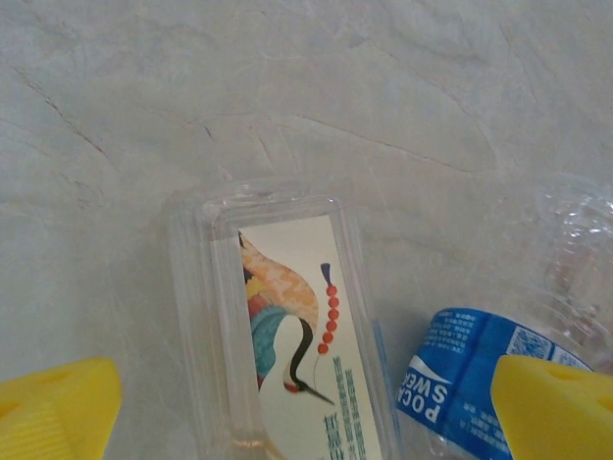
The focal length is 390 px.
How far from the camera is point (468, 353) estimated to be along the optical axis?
0.448ft

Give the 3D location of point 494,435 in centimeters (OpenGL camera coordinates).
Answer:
(6.0, -6.6, -12.2)

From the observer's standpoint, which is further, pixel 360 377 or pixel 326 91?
pixel 326 91

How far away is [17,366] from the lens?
0.123 meters

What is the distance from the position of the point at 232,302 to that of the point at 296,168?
87 mm

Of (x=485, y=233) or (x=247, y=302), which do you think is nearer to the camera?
(x=247, y=302)

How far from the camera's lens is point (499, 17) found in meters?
0.228

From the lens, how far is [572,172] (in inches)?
9.32

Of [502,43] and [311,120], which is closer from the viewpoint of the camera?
[311,120]

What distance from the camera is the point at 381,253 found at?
17.9 cm

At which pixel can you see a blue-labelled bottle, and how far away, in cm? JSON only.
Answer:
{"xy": [465, 377], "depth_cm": 13.2}

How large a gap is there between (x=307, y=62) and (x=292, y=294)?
0.121 metres

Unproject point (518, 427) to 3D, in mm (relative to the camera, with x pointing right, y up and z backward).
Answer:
(46, -43, -83)

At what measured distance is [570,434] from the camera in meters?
0.068

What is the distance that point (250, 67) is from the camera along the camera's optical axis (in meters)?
0.165

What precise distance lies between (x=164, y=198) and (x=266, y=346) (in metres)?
0.079

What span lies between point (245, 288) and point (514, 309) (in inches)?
6.74

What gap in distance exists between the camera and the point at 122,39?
0.146 meters

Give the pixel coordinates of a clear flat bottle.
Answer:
(288,319)
